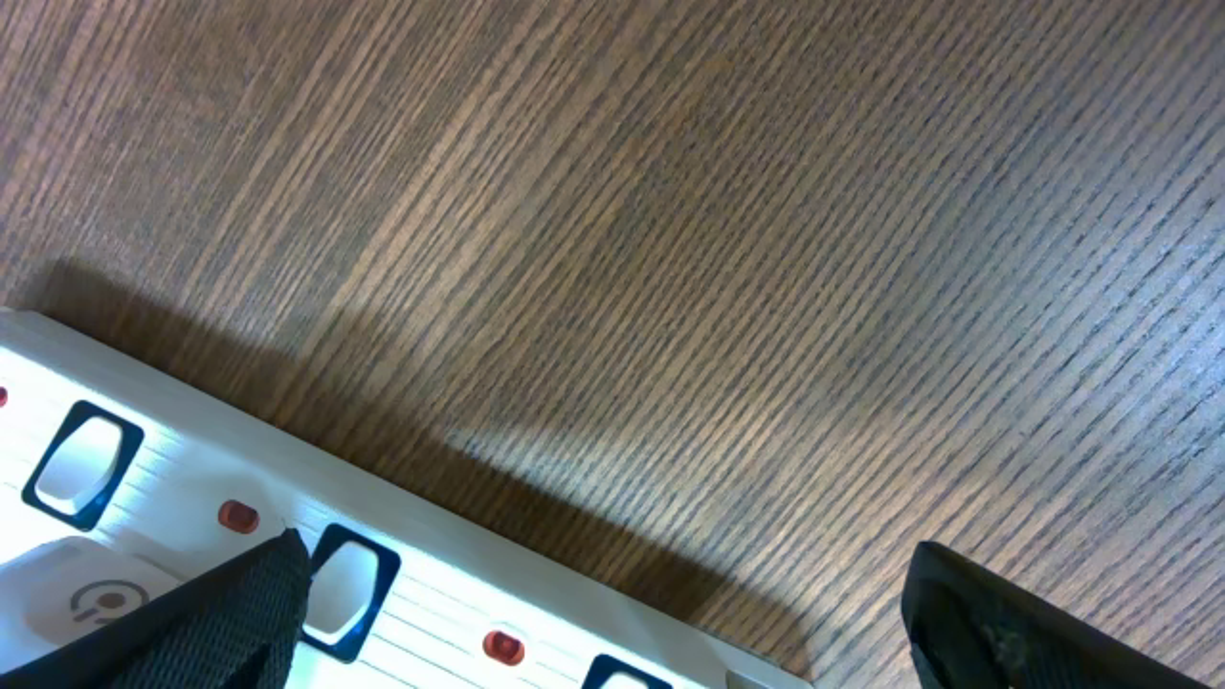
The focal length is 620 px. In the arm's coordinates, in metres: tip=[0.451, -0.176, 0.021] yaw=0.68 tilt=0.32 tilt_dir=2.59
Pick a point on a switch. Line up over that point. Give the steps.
Switch: pixel (341, 586)
Going straight down, the gripper lands at: (623, 492)
Error right in the image ≈ -0.049 m
Error up in the image ≈ -0.012 m
Image right, in the arm's axes = (cos(yaw), sin(yaw)) = (cos(0.68), sin(0.68)) = (0.778, 0.629)
Image up, in the arm's axes = (-sin(yaw), cos(yaw)) = (-0.629, 0.778)
Move = error right × image right + error up × image up = -0.049 × (0.778, 0.629) + (-0.012) × (-0.629, 0.778) = (-0.031, -0.040) m
New position = tip + move = (0.451, -0.176) + (-0.031, -0.040) = (0.420, -0.216) m
Distance to move = √((-0.031)² + (-0.040)²) = 0.051 m
Already lined up (within 0.02 m)? 0.051 ≥ 0.02, so no
